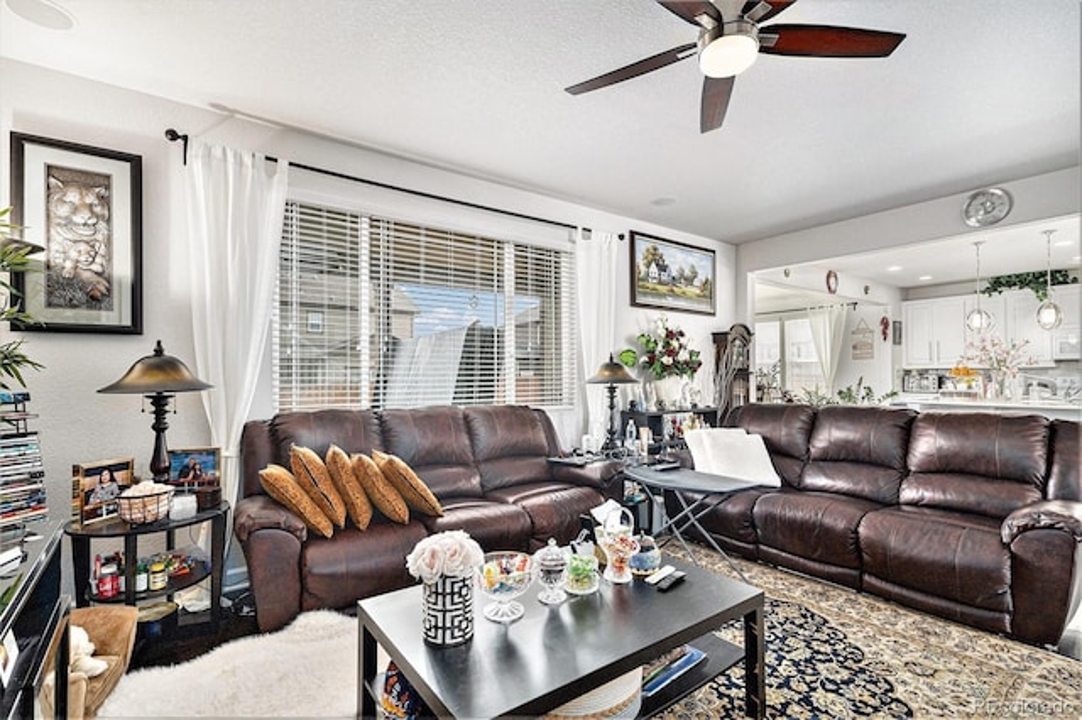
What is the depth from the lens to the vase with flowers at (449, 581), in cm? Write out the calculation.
Opposite edges: (445, 531), (445, 646)
True size parallel to the image plane ≈ 33.8 cm
Apparent size = 646 − 531 = 115 px
Focal length ≈ 520 px
Depth = focal length × true size / apparent size = 520 × 33.8 / 115 = 152.8 cm
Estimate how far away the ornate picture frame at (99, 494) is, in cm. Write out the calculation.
Opposite edges: (103, 460), (103, 516)
True size parallel to the image plane ≈ 24.9 cm
Apparent size = 516 − 460 = 56 px
Depth = focal length × true size / apparent size = 520 × 24.9 / 56 = 231.2 cm
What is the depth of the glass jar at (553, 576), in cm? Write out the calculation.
Opposite edges: (551, 537), (551, 605)
True size parallel to the image plane ≈ 24.1 cm
Apparent size = 605 − 537 = 68 px
Depth = focal length × true size / apparent size = 520 × 24.1 / 68 = 184.3 cm
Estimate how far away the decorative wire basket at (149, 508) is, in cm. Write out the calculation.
Opposite edges: (117, 501), (173, 493)
True size parallel to the image plane ≈ 23.9 cm
Apparent size = √((173 − 117)² + (501 − 493)²) = 57 px
Depth = focal length × true size / apparent size = 520 × 23.9 / 57 = 218.0 cm
